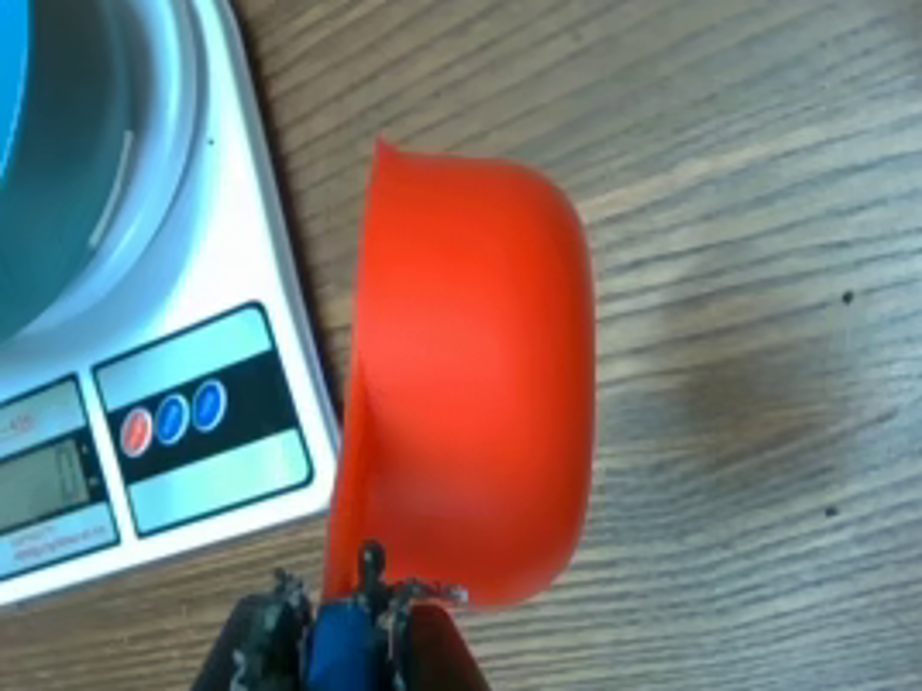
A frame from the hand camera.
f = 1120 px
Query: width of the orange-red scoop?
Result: 3.0 cm
